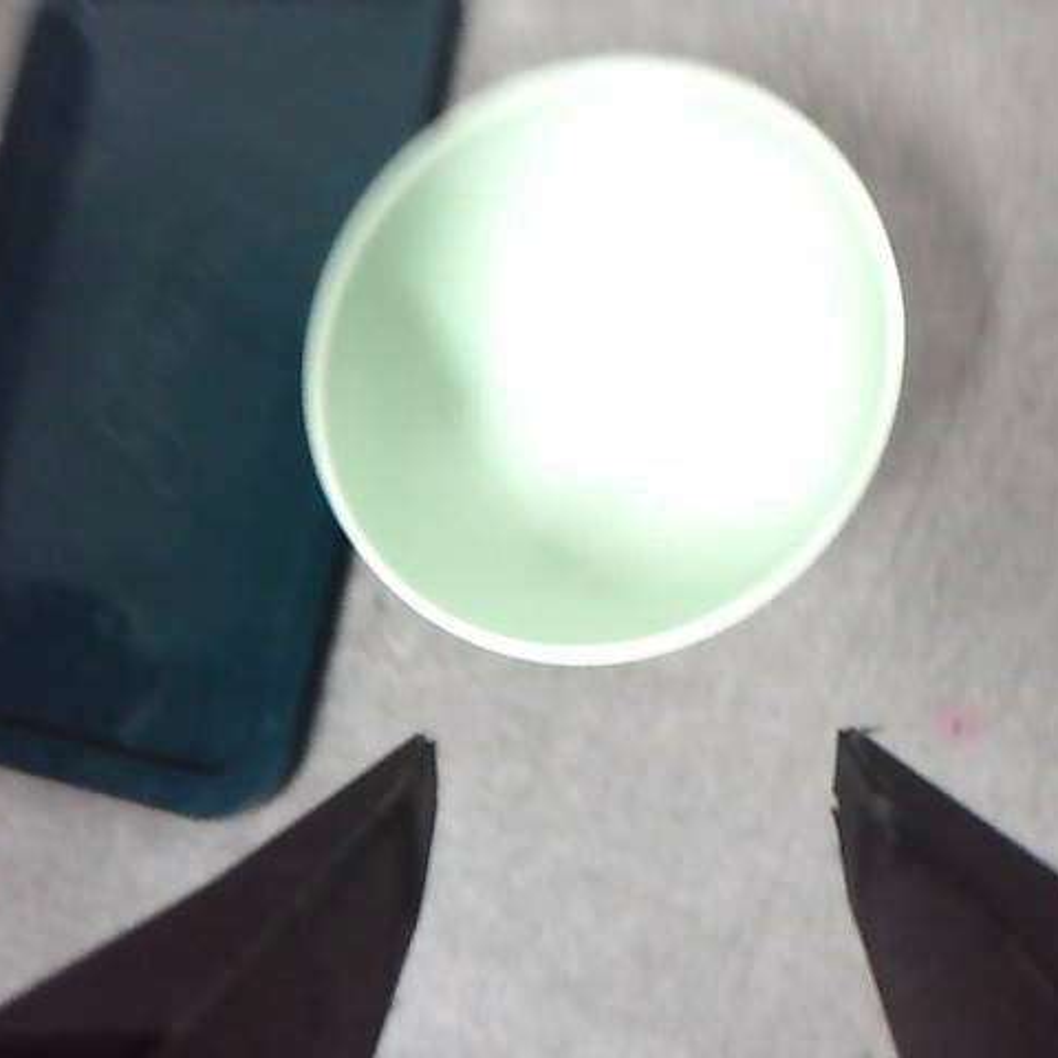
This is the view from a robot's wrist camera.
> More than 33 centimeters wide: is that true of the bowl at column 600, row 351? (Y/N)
N.
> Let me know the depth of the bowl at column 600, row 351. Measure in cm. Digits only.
27.9
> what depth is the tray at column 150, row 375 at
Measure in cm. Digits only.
30.7
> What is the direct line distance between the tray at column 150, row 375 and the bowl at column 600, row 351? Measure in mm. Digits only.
141
